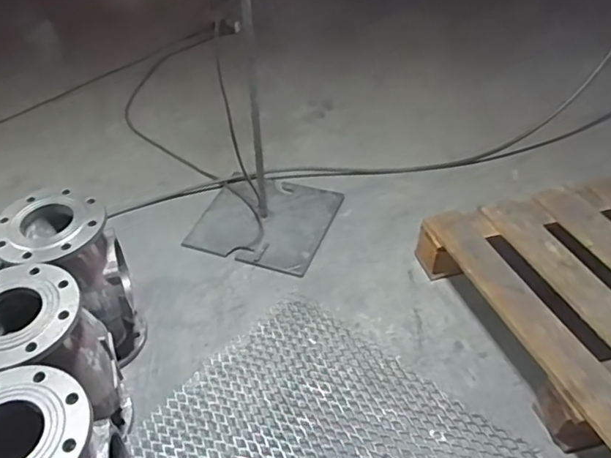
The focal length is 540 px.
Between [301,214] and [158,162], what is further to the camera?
[158,162]

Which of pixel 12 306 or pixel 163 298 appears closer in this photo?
pixel 12 306

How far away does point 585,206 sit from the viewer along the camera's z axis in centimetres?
141.4

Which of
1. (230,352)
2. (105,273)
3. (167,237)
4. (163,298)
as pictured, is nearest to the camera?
(105,273)

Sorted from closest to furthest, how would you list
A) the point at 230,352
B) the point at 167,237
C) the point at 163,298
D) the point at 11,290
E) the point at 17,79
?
the point at 11,290 < the point at 230,352 < the point at 163,298 < the point at 167,237 < the point at 17,79

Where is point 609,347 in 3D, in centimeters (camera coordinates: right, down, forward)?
(57.4, 22.7, 108.6)

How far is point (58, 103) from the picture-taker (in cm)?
198.7

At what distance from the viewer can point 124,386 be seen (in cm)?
112.1

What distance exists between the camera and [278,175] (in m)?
1.707

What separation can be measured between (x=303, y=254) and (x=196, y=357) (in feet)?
1.351

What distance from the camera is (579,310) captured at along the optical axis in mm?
1158

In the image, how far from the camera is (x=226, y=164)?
1846 mm

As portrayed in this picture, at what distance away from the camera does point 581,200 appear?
143.6cm

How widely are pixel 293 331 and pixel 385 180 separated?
62.7 cm

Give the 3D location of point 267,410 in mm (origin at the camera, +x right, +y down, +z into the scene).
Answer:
(-79, 374, 1091)

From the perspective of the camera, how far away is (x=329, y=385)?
1.144m

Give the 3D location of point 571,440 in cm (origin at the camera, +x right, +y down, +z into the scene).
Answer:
(47.9, 38.6, 101.8)

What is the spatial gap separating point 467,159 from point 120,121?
4.101 ft

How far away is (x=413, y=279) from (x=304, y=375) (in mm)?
410

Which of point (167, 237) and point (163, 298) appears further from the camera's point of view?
point (167, 237)

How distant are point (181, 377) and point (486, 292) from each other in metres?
0.681

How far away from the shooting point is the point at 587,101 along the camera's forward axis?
1.943 m

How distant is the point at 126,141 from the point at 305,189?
0.707 m
